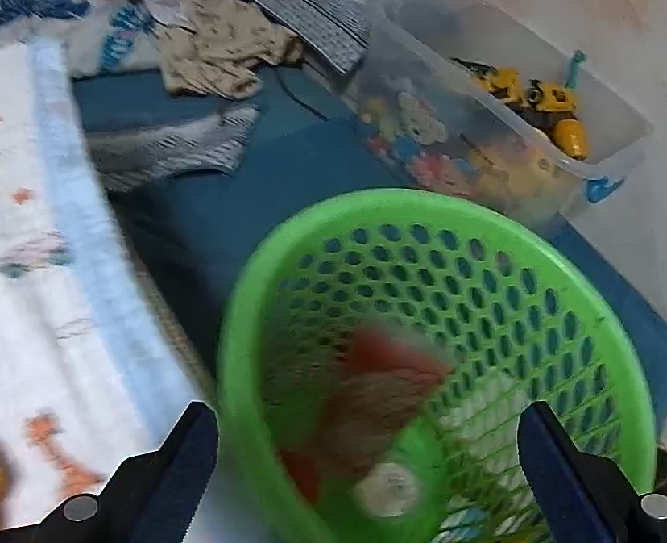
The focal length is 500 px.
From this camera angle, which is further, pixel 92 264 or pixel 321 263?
pixel 321 263

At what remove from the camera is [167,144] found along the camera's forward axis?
2.476ft

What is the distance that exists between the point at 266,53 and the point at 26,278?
0.808m

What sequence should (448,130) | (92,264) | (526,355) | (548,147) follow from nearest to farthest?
(92,264) < (526,355) < (548,147) < (448,130)

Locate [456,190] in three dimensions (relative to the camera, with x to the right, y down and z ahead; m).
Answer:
(0.181, -0.120, 0.714)

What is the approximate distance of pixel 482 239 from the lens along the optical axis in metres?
0.346

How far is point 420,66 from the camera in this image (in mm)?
668

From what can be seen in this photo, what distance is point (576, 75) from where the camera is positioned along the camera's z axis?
704mm

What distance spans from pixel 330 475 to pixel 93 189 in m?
0.297

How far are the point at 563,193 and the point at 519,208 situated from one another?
0.226 ft

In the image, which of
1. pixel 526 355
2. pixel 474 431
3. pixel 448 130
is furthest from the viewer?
pixel 448 130

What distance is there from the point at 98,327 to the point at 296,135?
66.0 cm

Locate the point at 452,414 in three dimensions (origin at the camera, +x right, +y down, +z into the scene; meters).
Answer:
(0.111, 0.134, 0.444)

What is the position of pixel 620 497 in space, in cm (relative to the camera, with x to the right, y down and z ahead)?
(5.2, 4.1, 7.3)

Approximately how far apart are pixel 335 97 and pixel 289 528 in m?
0.878

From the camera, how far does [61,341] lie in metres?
0.221

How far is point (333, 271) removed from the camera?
0.335 meters

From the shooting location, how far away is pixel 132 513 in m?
0.074

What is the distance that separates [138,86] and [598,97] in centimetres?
82.1

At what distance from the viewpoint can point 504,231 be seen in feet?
1.112

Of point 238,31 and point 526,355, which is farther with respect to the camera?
point 238,31

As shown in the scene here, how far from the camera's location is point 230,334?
0.737 feet

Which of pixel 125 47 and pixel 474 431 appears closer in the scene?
pixel 474 431
